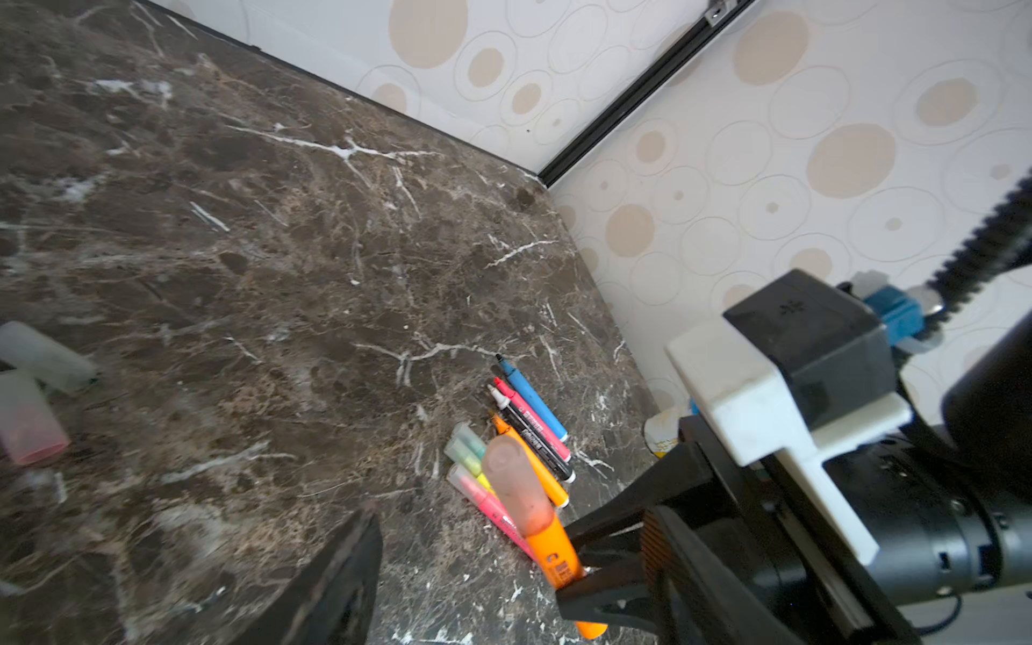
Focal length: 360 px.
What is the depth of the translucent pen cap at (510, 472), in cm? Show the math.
Real size: about 3.7 cm
Opposite edges: (493, 439), (540, 531)
Size in pixels = sqrt((540 - 493)^2 + (531 - 439)^2) = 103 px
Distance = focal length * real size / size in pixels = 360 * 3.7 / 103 = 12.9 cm
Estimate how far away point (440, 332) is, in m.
0.36
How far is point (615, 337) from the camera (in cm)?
69.4
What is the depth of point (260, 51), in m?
0.37
